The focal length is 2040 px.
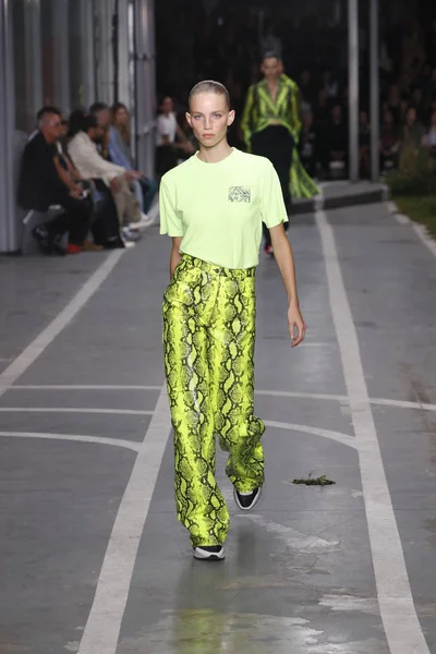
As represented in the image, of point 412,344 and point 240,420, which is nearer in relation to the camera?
point 240,420

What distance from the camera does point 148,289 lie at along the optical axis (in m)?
17.0

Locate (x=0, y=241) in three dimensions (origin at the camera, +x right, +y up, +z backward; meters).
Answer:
(-2.22, 0.88, -20.83)

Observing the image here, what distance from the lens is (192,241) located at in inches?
288

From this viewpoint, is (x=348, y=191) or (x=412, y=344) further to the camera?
(x=348, y=191)

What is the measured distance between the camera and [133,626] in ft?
20.5

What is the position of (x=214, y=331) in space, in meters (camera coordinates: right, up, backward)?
(-0.01, -0.02, -7.36)

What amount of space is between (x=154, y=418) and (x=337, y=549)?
3235mm

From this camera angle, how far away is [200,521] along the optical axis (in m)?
7.18

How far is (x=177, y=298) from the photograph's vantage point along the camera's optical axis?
7273 mm

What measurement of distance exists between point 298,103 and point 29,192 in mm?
3134

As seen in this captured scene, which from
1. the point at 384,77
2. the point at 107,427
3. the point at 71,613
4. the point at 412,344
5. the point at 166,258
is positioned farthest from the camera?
the point at 384,77

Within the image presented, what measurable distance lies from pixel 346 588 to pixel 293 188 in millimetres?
19171

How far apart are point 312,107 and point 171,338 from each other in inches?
1214

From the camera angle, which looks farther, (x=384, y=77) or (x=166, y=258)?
(x=384, y=77)

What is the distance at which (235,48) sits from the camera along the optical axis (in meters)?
38.7

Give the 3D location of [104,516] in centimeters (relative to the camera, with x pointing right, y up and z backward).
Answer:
(-44, -74, -795)

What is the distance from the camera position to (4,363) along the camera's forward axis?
12562 mm

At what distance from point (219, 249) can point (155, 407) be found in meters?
3.57

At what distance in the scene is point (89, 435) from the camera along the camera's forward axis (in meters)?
9.88

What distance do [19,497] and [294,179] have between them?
17747 mm

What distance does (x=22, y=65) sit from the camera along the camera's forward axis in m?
21.9

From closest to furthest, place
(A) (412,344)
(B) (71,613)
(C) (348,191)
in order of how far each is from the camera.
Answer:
(B) (71,613) < (A) (412,344) < (C) (348,191)
